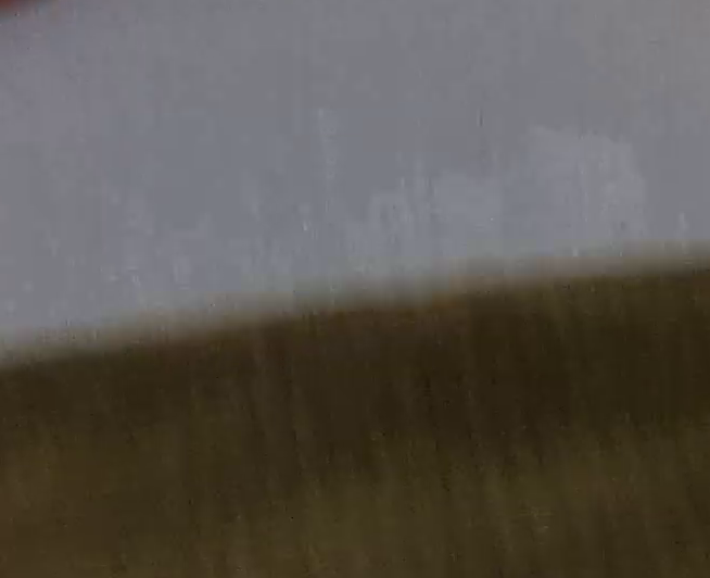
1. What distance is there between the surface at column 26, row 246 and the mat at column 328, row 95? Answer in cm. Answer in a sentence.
I get 21.4 centimetres.
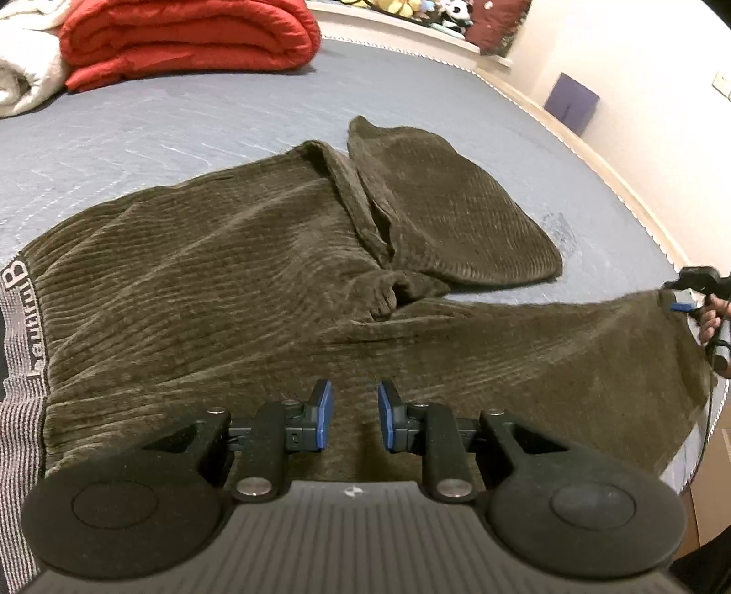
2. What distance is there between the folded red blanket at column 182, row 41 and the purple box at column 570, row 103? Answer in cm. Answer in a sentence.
I get 137.3 centimetres.
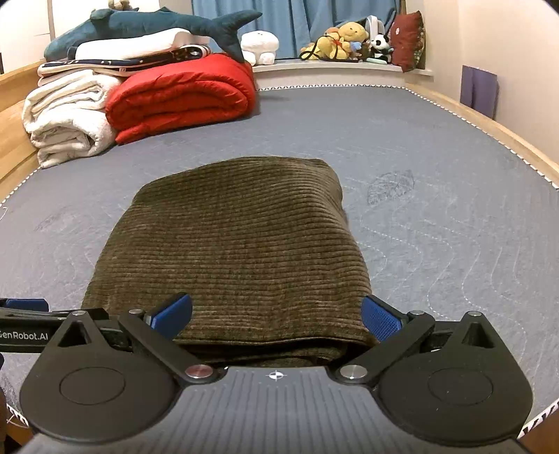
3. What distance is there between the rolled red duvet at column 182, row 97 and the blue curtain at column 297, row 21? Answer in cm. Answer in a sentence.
I get 139.6 centimetres.
